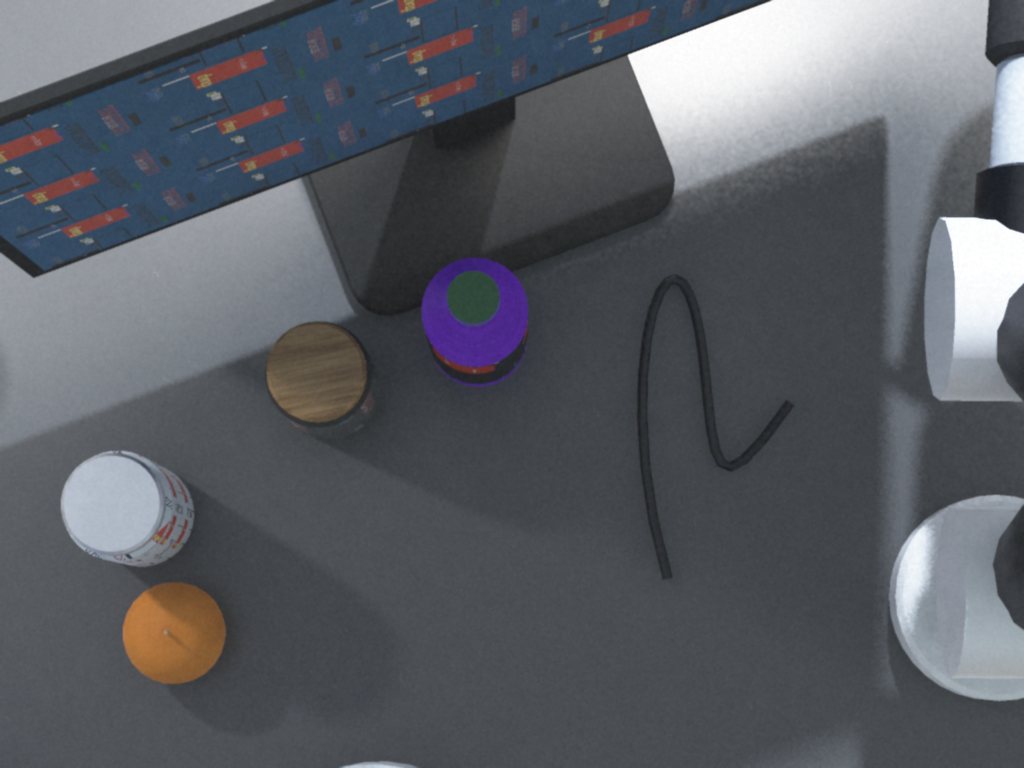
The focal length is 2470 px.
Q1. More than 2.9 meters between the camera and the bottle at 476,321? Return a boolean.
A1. False

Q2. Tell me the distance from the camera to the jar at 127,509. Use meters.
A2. 1.4 meters.

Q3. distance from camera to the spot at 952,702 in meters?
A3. 1.6 meters.

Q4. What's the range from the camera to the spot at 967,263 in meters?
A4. 1.3 meters.

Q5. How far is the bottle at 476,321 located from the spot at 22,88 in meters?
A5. 0.4 meters.

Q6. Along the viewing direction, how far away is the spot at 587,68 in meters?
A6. 1.5 meters.

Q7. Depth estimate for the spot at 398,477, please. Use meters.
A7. 1.6 meters.

